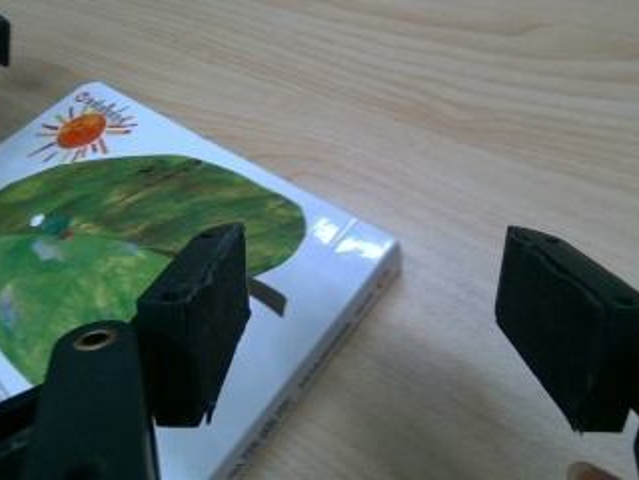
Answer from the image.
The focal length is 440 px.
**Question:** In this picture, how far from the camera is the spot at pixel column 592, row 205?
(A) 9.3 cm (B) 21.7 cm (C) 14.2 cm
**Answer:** C

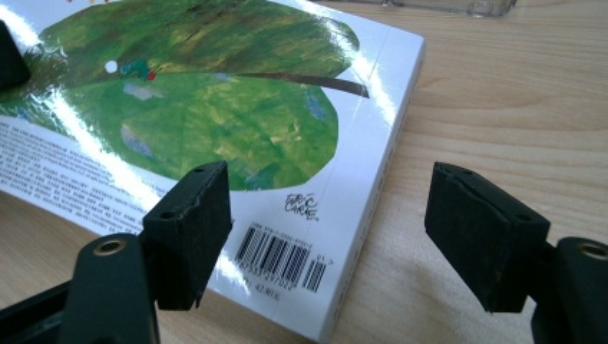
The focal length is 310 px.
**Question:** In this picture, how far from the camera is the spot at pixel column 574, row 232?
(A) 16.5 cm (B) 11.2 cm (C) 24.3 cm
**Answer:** B

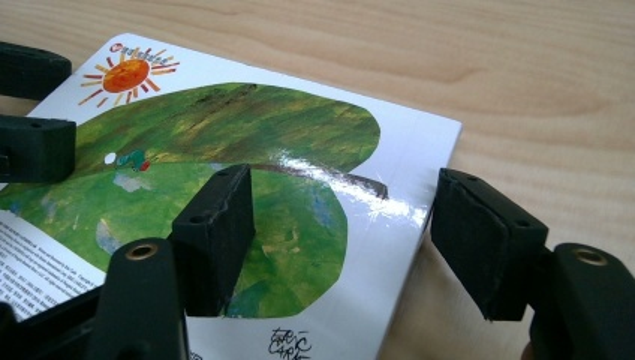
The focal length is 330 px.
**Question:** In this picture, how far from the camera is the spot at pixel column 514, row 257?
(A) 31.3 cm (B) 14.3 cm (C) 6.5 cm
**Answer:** C

